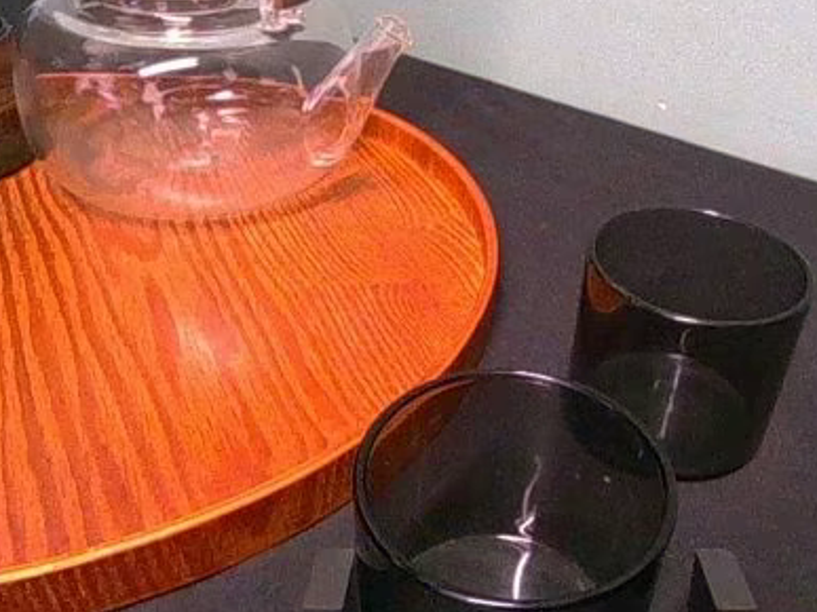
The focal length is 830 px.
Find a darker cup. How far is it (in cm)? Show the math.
Pixel: (695, 374)
Edges: (582, 305), (783, 374)
Size in the image = sqrt((783 - 582)^2 + (374 - 305)^2) = 213 px
Physical size ≈ 6.0 cm
Depth = focal length * physical size / size in the image = 830 * 6.0 / 213 = 23.4 cm
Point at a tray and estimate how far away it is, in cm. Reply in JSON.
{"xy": [91, 408], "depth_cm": 25.1}
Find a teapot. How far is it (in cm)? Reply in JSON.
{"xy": [193, 85], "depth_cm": 31.2}
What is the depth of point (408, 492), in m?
0.193
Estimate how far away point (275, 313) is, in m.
0.296
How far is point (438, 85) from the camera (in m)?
0.507
